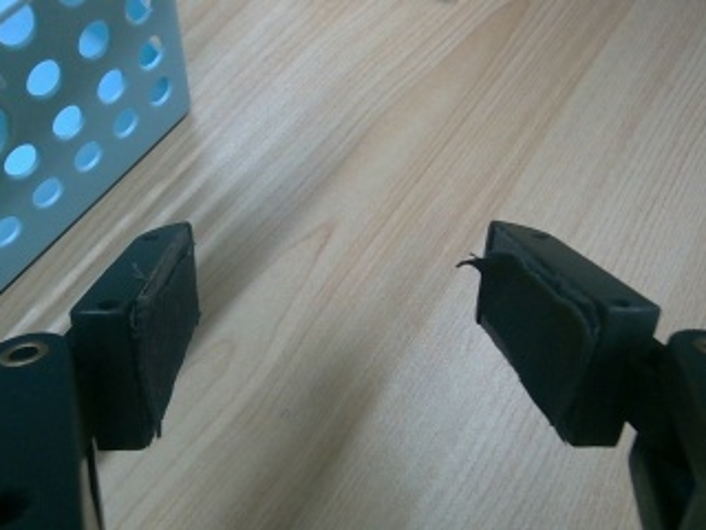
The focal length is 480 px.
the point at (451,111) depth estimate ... 18cm
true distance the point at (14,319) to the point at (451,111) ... 16cm
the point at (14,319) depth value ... 13cm
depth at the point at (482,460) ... 14cm
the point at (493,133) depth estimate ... 18cm
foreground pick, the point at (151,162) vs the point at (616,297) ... the point at (616,297)
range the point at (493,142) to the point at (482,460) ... 11cm
